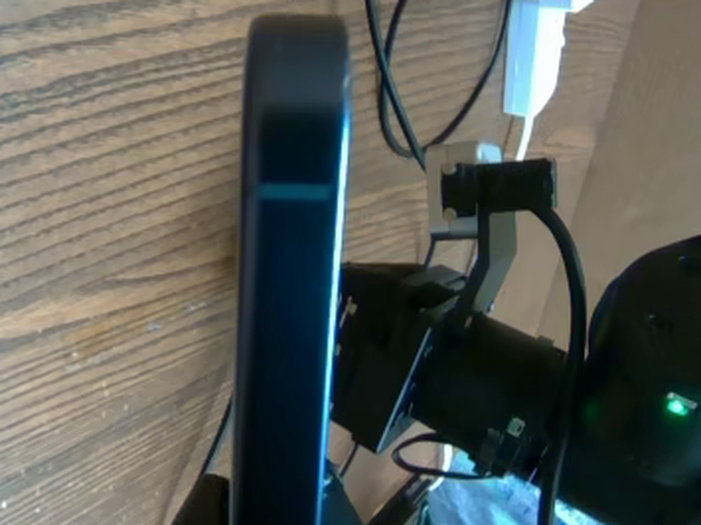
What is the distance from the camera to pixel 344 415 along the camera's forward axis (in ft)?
0.91

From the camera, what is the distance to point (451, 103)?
0.47 m

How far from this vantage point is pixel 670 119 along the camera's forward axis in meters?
0.91

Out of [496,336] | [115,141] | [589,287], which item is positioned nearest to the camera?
[115,141]

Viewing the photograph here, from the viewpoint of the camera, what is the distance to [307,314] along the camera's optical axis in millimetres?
60

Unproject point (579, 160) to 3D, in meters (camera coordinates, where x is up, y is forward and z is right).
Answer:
(0.131, 0.895, 0.290)

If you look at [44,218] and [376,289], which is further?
[376,289]

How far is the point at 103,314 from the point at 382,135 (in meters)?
0.22

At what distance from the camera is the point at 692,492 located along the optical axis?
0.793 feet

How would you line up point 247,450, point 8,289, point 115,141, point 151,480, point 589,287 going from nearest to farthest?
point 247,450, point 8,289, point 115,141, point 151,480, point 589,287

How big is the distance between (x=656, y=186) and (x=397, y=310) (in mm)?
778

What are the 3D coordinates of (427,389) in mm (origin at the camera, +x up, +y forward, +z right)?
(-54, 281, 31)

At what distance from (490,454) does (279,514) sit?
22.5cm

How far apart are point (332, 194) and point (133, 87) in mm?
194

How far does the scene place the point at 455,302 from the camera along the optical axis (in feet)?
0.95

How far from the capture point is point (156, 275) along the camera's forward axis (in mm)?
269

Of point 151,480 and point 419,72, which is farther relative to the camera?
point 419,72

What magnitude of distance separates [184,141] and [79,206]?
0.06 m

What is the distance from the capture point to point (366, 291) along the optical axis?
28.7 cm

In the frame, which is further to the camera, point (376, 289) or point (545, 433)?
point (376, 289)

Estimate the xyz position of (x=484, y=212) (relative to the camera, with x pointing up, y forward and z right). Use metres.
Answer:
(0.020, 0.272, 0.052)

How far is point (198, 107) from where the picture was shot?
259 millimetres

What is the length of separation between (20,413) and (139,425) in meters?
0.07
